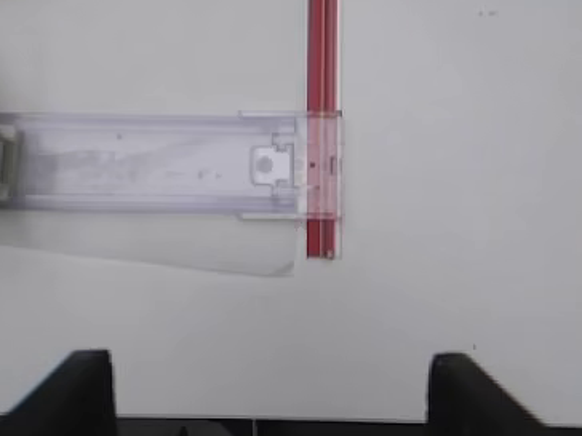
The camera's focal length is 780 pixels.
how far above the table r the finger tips 6.1 inches
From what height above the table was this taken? 10.9 inches
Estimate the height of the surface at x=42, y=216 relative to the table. 0.0 inches
